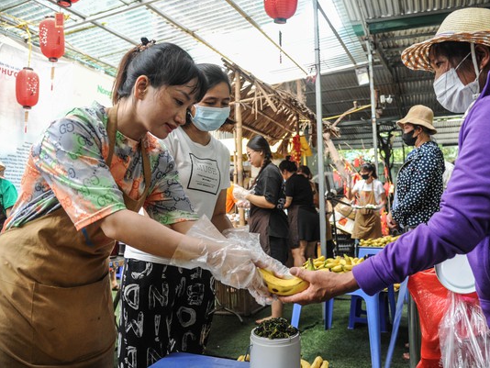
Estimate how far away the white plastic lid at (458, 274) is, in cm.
204.1
